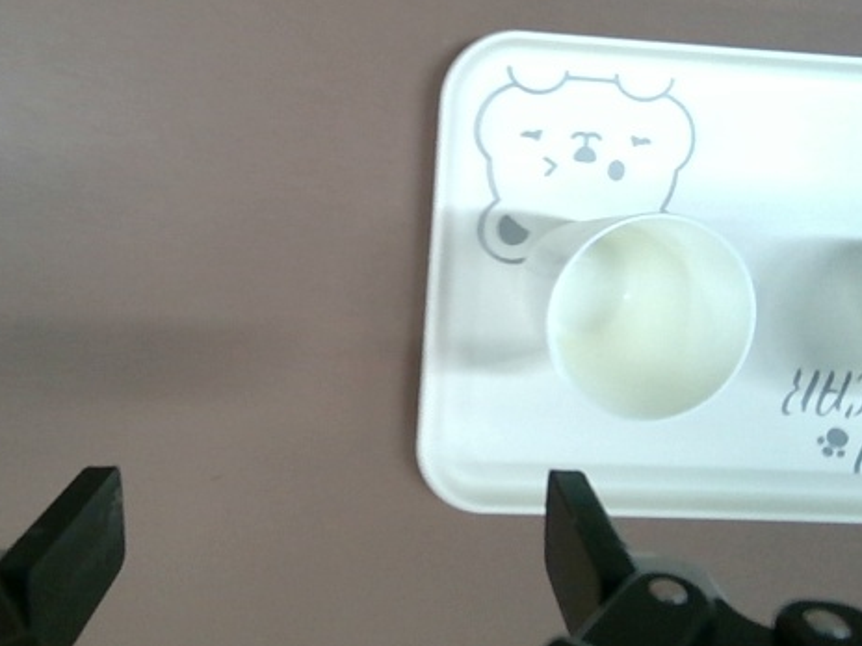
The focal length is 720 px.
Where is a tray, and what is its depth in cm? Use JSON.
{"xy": [825, 162], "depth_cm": 34.1}
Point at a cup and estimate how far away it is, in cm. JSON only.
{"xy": [647, 303], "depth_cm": 34.1}
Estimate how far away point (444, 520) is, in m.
0.347
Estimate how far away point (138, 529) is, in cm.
34.0
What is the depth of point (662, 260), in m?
0.338
